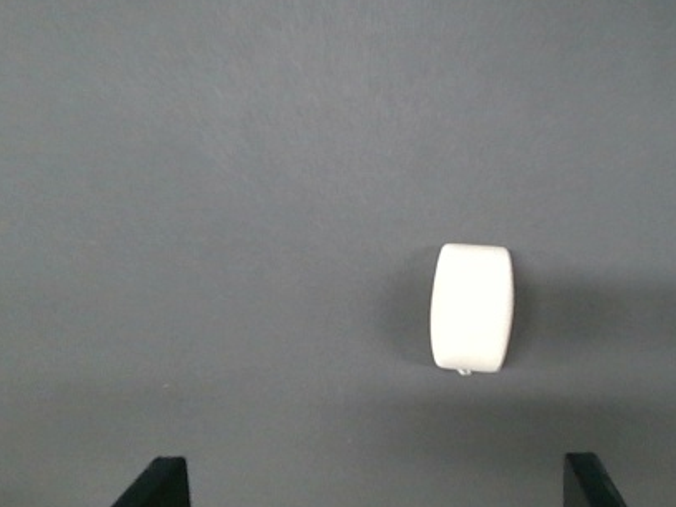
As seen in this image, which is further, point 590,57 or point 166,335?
point 166,335

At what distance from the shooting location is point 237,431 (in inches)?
14.09

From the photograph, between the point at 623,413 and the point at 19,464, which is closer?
the point at 623,413

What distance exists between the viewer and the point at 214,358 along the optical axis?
1.164 ft

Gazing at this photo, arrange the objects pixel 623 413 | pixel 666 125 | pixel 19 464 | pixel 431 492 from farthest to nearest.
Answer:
pixel 19 464
pixel 431 492
pixel 623 413
pixel 666 125

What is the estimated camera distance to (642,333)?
0.312 meters

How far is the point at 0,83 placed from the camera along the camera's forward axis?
0.354m

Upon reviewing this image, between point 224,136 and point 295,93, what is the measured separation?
43 mm

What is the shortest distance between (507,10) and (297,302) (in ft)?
0.593

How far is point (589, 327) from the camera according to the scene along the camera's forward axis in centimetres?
31.7

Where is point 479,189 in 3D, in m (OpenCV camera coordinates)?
(0.071, -0.032, 0.318)

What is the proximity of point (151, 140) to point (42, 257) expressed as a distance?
8.9 cm

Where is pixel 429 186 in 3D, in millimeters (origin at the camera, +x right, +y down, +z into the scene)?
(47, -34, 322)

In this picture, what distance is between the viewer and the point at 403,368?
0.337m

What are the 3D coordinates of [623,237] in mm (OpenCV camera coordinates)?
(143, -8, 307)

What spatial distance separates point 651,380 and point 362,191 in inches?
7.03

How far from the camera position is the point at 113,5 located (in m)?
0.338

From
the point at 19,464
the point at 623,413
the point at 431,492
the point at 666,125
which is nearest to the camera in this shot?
the point at 666,125

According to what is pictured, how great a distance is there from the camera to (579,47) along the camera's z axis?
0.299 meters

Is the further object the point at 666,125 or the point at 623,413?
the point at 623,413

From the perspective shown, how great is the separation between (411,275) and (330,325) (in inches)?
1.99

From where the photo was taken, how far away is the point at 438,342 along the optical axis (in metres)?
0.294

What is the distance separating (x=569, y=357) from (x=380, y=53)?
181mm
